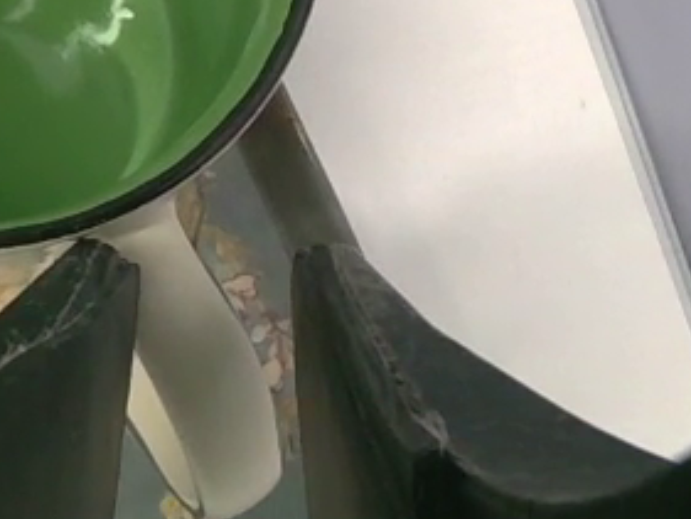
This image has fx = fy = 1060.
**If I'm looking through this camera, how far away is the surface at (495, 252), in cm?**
approximately 27.2 centimetres

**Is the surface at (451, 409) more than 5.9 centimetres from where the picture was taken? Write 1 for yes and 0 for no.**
1

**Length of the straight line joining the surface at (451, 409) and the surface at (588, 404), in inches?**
approximately 7.7 inches

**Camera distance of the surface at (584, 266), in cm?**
approximately 27.9 centimetres

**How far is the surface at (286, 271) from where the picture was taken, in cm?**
approximately 25.2 centimetres

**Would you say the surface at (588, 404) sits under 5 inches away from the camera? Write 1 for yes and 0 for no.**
0

